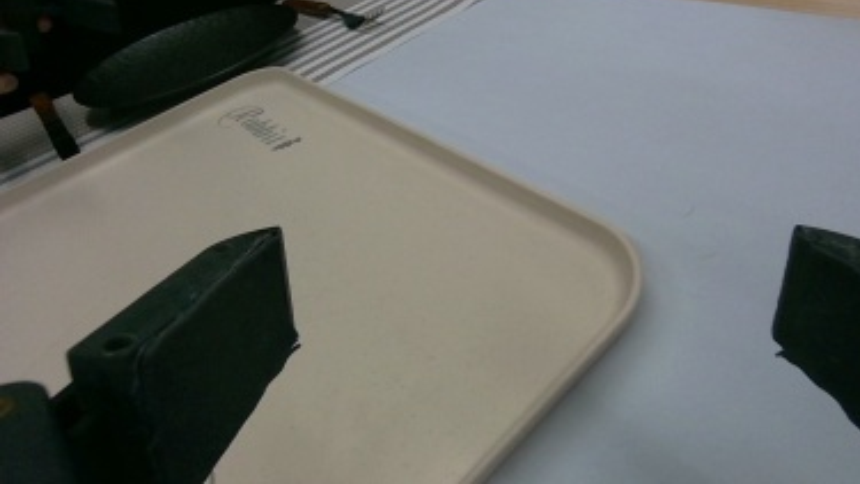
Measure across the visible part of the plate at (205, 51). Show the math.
True size ~ 19.9 cm
Opposite edges: (78, 102), (293, 16)
Apparent size = sqrt((293 - 78)**2 + (102 - 16)**2) = 232 px
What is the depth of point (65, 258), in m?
0.280
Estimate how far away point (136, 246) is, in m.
0.273
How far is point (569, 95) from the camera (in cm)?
30.7
